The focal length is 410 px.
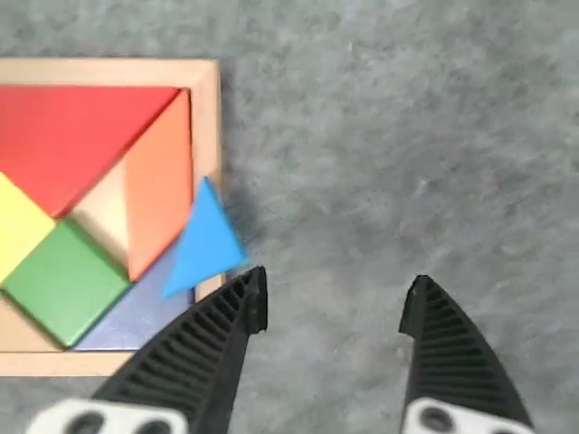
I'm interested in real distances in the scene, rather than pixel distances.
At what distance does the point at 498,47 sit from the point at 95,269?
0.179 meters

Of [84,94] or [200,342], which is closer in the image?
[200,342]

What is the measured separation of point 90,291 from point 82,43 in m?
0.096

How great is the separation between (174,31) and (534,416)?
21.5cm

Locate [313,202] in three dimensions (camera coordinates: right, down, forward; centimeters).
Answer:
(0.6, -0.6, 16.4)

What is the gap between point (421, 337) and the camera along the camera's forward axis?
0.316 ft

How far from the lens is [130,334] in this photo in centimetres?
15.8

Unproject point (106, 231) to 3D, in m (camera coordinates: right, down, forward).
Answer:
(-0.075, 0.005, 0.160)

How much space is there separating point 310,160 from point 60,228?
99mm

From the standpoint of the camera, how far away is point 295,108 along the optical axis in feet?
0.532

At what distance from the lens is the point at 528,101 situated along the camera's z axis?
0.537ft

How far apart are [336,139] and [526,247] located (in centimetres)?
8.9

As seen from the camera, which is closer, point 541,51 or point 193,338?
point 193,338

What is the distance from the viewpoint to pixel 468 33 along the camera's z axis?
0.162m

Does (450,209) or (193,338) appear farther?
(450,209)

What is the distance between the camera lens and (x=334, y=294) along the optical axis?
0.167 metres

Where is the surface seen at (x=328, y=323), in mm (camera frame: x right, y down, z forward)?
(13, 44, 168)

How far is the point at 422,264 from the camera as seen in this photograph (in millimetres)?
166

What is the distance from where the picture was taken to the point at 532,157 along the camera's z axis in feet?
0.541

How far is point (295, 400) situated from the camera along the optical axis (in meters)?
0.171

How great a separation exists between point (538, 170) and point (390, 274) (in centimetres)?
7.3
